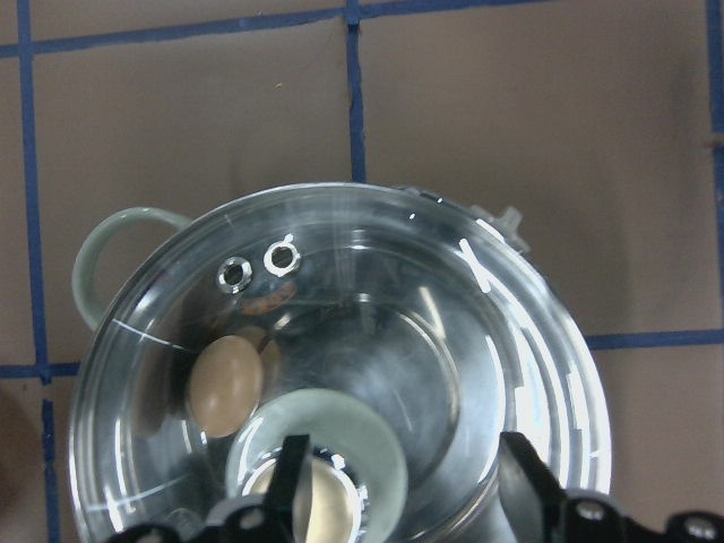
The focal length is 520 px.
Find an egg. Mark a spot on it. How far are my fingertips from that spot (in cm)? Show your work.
Where the fingertips would meet: pixel (404, 464), depth ≈ 16.0 cm
Egg: pixel (227, 373), depth ≈ 29.8 cm
Forward = object depth - fingertip depth = 29.8 - 16.0 = 13.8 cm
Right of the fingertips ≈ -9.1 cm
Down from the fingertips ≈ 0.0 cm
Distance = √(forward² + right² + down²) = √(13.8² + (-9.1)² + 0.0²) = 16.5 cm
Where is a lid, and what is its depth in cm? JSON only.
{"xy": [382, 296], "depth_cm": 30.3}
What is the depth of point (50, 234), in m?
0.38
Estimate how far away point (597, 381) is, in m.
0.23
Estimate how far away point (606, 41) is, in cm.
35.0
